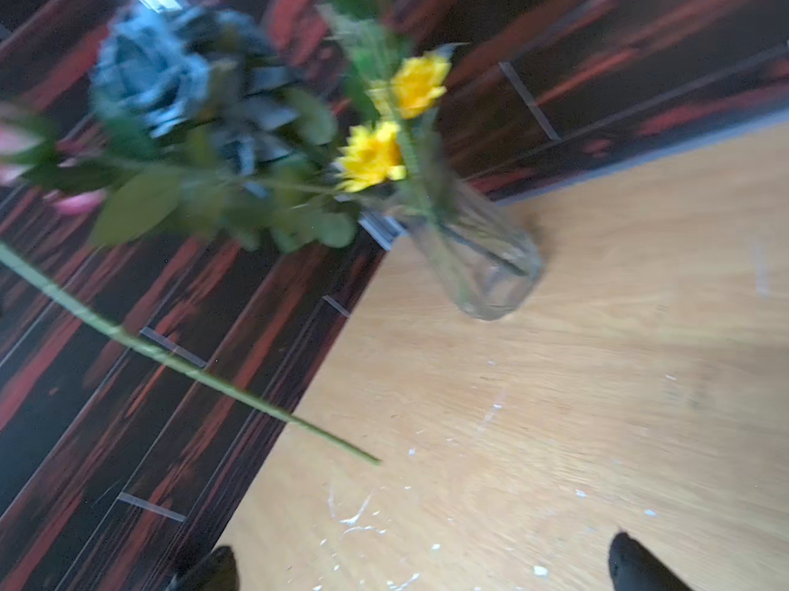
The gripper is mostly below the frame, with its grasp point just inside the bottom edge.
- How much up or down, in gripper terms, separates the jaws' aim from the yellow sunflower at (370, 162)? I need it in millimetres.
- up 54mm
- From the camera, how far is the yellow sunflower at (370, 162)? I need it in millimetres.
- 362mm
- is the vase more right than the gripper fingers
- yes
